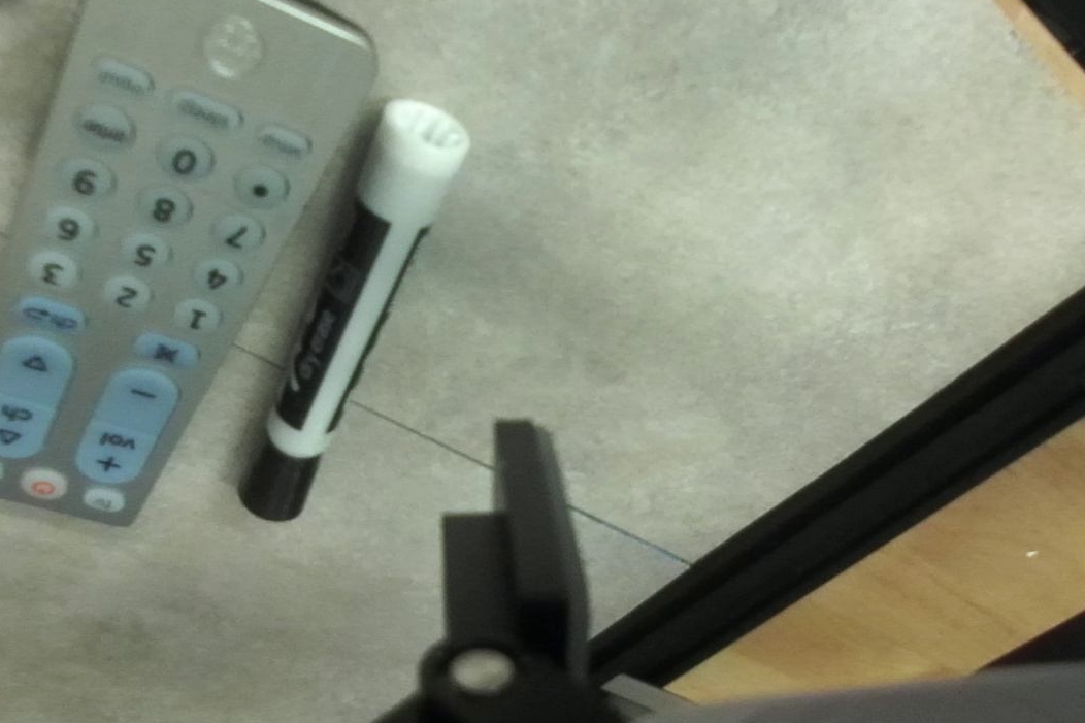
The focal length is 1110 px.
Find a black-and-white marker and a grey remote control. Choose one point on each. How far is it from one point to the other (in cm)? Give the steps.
Black-and-white marker: pixel (353, 311), depth ≈ 24.3 cm
Grey remote control: pixel (158, 225), depth ≈ 21.3 cm
Difference in the image plane ≈ 3.7 cm
Depth difference = 24.3 - 21.3 = 3.0 cm
Distance = √(difference in the image plane² + depth difference²) = √(3.7² + 3.0²) = 4.8 cm
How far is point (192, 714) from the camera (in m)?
0.39
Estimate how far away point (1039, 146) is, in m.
0.25
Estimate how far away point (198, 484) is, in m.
0.30
